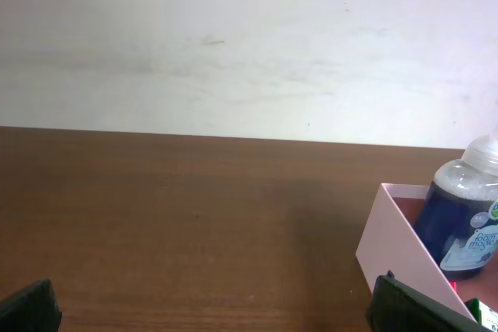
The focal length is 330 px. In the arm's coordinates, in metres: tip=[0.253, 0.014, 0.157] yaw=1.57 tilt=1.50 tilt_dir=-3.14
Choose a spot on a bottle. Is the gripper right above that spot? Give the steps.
Bottle: pixel (481, 189)
Where the gripper would land: below the image
Offset right in the image ≈ 0.210 m
Offset up in the image ≈ 0.151 m
Image right, in the arm's axes = (cos(yaw), sin(yaw)) = (cos(1.57), sin(1.57)) = (0.001, 1.000)
Image up, in the arm's axes = (-sin(yaw), cos(yaw)) = (-1.000, 0.001)
Move = offset right * image right + offset up * image up = 0.210 * (0.001, 1.000) + 0.151 * (-1.000, 0.001) = (-0.151, 0.210) m
Goal = tip + move = (0.253, 0.014) + (-0.151, 0.210) = (0.102, 0.224) m
Distance to move = sqrt((-0.151)^2 + 0.210^2) = 0.259 m
Lined up (within 0.02 m)? 0.259 >= 0.02, so no
